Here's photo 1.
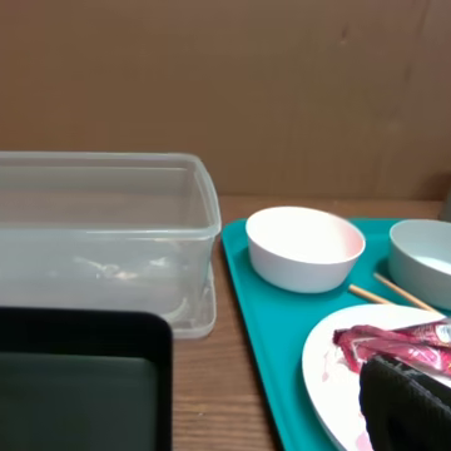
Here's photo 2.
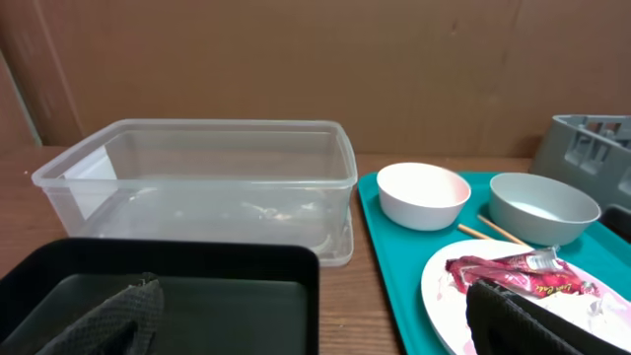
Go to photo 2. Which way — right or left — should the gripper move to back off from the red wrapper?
left
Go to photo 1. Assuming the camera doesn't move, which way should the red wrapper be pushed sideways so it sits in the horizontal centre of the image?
left
